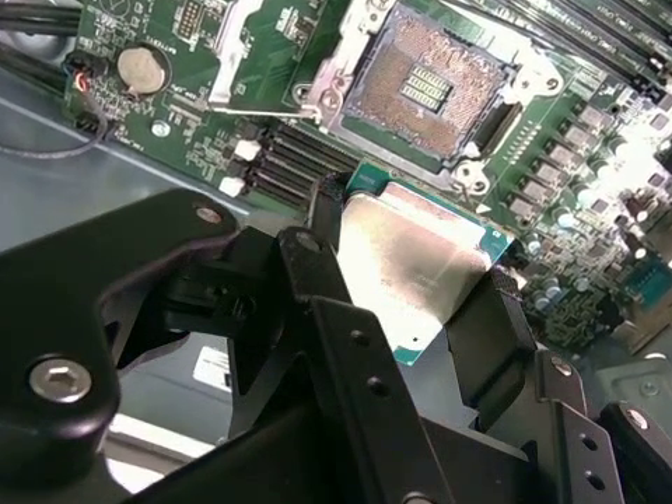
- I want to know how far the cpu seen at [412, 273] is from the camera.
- 0.15 metres
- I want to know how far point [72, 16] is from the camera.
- 0.25 metres
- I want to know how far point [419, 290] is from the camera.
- 0.15 metres
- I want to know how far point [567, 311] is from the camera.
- 0.30 metres
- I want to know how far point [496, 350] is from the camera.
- 0.13 metres
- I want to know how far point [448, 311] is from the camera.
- 0.16 metres
